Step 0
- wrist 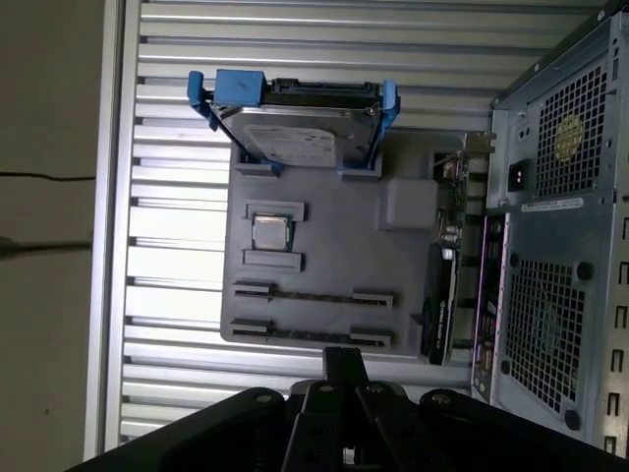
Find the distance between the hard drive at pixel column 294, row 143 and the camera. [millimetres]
approx. 280 millimeters

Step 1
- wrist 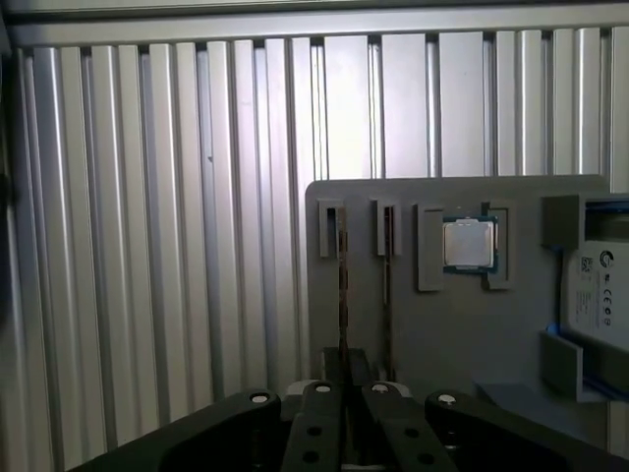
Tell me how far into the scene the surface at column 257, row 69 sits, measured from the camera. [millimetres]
approx. 264 millimeters

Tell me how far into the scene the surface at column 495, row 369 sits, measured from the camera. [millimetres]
approx. 268 millimeters

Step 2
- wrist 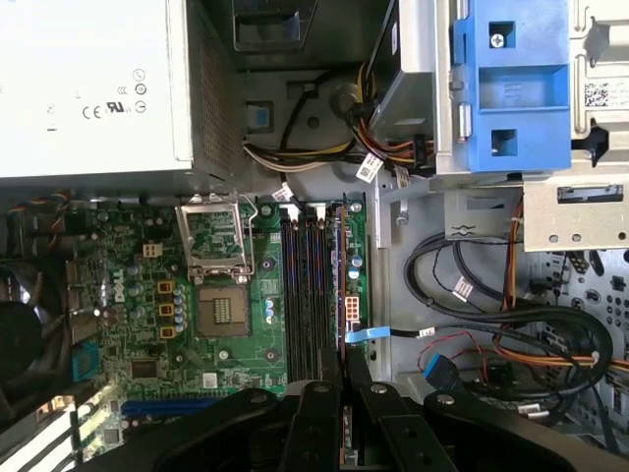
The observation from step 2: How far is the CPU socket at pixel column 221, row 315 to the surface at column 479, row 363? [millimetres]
approx. 217 millimeters

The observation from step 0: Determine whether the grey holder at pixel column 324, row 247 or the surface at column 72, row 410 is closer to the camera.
the grey holder at pixel column 324, row 247

